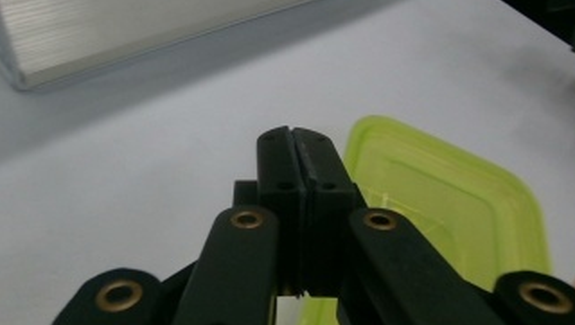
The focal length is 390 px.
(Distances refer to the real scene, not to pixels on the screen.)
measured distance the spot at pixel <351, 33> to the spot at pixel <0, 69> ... 276 mm
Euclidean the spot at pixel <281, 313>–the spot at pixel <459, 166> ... 172 mm
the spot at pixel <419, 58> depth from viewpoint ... 372 mm
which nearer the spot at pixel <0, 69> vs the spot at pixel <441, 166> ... the spot at pixel <0, 69>
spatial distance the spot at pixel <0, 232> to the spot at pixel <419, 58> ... 349 mm
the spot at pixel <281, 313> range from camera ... 189 mm
